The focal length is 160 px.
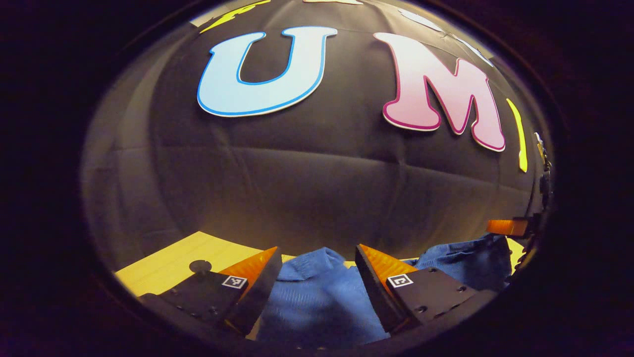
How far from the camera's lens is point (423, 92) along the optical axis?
19.1cm

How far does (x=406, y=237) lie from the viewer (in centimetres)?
28.2

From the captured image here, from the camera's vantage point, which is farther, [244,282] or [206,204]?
[206,204]

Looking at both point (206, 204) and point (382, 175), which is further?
point (206, 204)

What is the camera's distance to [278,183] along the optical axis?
0.866 ft

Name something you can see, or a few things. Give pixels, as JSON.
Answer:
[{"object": "blue garment", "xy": [317, 297]}]

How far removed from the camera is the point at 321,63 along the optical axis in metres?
0.201

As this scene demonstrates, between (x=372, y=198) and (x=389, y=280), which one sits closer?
(x=389, y=280)

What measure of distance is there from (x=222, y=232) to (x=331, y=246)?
26.0 centimetres

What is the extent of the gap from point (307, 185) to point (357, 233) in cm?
13.8

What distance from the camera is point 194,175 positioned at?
28.9 centimetres

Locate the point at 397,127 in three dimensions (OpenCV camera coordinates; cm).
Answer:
(13.5, -10.5, 22.5)

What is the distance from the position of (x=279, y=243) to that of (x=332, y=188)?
173 mm

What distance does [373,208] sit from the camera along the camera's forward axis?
0.852 ft

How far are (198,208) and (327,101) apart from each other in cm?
39.5

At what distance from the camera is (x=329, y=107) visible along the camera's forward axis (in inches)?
8.82

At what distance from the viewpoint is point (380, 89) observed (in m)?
0.204

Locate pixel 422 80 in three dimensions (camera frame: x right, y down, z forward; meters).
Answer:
(0.196, -0.215, 0.183)
